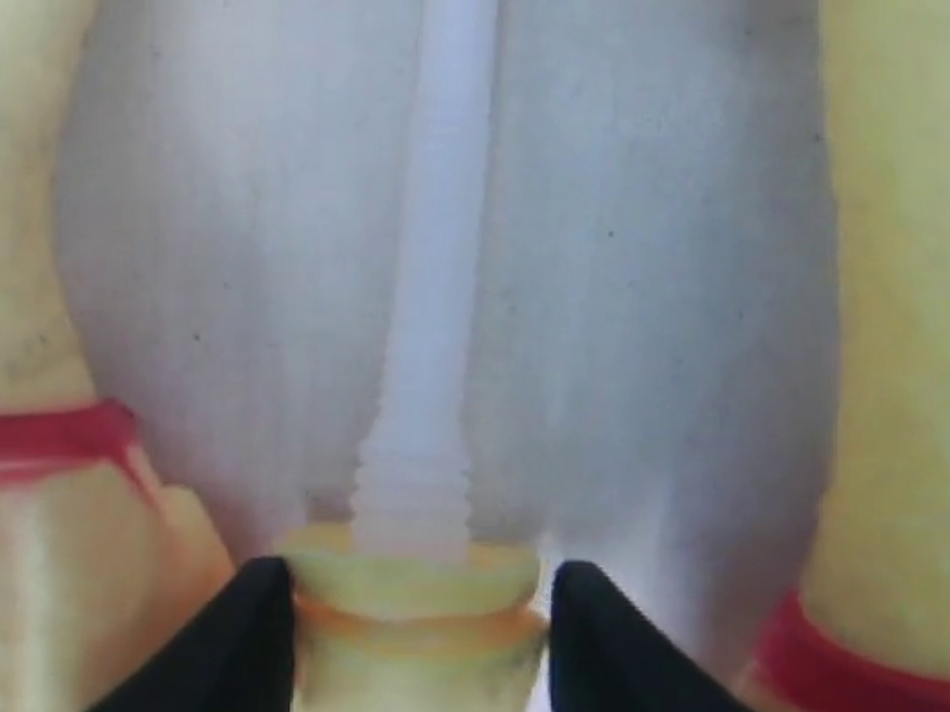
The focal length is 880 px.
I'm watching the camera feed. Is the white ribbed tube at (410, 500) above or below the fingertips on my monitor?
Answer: Above.
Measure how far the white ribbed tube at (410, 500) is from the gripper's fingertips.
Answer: 1.8 cm.
